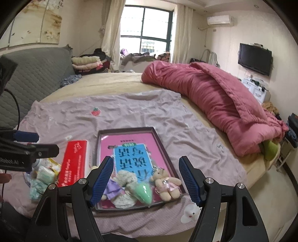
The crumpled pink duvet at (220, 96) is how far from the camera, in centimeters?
54.5 centimeters.

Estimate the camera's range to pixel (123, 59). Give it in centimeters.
254.6 centimeters.

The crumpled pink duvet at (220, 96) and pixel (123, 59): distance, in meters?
2.735 meters.

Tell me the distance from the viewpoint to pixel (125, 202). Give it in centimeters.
22.5 centimeters.

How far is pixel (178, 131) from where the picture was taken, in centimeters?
50.2 centimeters.

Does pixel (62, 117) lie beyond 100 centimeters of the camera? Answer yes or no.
No.

